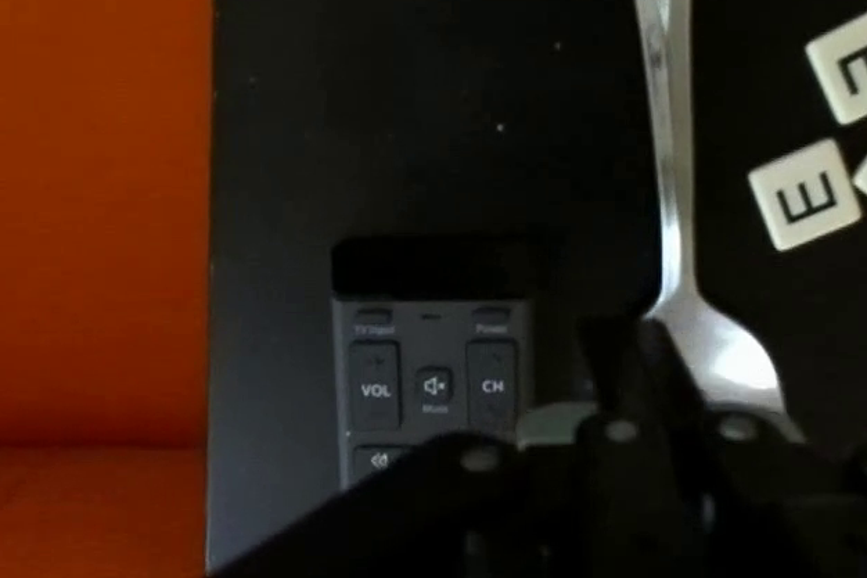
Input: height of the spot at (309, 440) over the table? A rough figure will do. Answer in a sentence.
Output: Its height is 0 in.
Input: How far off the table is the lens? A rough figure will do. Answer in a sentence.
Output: It's 9 in up.
